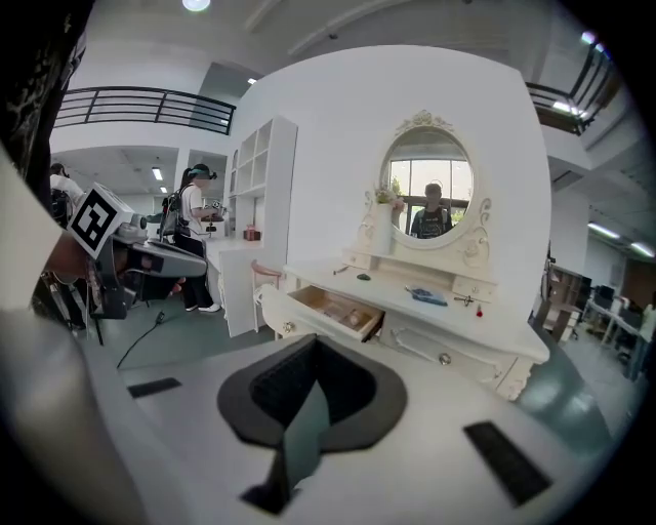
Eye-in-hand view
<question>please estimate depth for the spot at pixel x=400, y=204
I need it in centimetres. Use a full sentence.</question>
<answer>The camera's distance to the spot at pixel x=400, y=204 comes out to 70.6 centimetres.</answer>
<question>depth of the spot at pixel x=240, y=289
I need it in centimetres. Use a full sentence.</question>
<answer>Relative to the camera, the spot at pixel x=240, y=289 sits at a depth of 115.2 centimetres.</answer>
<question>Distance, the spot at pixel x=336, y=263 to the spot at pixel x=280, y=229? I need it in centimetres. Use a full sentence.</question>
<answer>The spot at pixel x=280, y=229 lies at a distance from the spot at pixel x=336, y=263 of about 69.9 centimetres.</answer>
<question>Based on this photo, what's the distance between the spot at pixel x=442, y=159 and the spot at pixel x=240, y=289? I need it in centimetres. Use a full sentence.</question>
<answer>In the real scene, the spot at pixel x=442, y=159 and the spot at pixel x=240, y=289 are separated by 154.7 centimetres, point to point.</answer>
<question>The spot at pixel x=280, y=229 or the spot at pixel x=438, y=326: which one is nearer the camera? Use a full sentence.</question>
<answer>Of the spot at pixel x=280, y=229 and the spot at pixel x=438, y=326, the one in front from the camera's view is the spot at pixel x=438, y=326.</answer>
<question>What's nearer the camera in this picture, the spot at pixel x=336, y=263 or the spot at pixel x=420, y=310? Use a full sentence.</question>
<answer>Between the spot at pixel x=336, y=263 and the spot at pixel x=420, y=310, the one closer to the camera is the spot at pixel x=420, y=310.</answer>
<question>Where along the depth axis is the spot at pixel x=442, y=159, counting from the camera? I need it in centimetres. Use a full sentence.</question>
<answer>The estimated depth of the spot at pixel x=442, y=159 from the camera is 55.1 centimetres.</answer>
